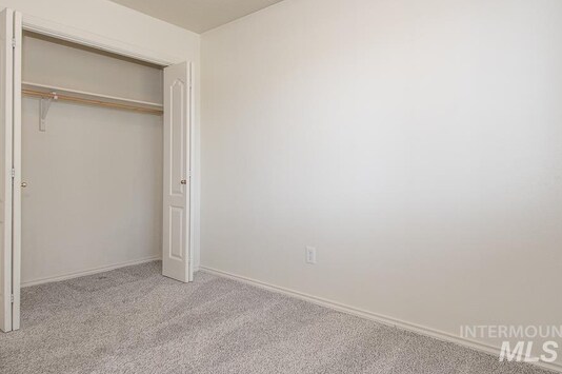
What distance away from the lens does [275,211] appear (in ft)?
10.8

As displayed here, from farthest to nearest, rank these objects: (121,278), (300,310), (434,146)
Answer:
(121,278), (300,310), (434,146)

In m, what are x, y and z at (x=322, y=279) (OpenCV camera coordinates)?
(0.34, 0.75, 3.00)

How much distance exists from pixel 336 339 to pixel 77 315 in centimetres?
189

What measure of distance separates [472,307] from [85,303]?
282 centimetres

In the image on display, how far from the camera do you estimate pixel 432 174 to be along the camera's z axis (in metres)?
2.42

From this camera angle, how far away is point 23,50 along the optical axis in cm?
320

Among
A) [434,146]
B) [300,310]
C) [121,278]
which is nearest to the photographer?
[434,146]

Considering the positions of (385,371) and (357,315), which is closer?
(385,371)

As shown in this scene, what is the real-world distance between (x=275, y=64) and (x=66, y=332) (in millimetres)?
2624

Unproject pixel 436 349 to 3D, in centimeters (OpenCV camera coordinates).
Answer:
(94, 98, 227)

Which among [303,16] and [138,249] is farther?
[138,249]

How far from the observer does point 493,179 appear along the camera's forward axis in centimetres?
220

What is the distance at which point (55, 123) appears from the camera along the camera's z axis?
345 centimetres

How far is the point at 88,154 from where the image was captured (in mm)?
3718

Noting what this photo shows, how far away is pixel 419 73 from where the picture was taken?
2.45 metres

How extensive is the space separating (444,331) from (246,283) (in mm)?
1767

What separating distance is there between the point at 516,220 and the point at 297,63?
6.51 feet

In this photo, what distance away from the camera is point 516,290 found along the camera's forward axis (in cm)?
215

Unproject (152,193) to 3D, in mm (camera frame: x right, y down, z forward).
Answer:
(-1553, 73, 4305)

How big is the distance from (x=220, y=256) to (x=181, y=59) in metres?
2.12

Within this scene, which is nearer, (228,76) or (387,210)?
(387,210)

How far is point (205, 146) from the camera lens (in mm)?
3898
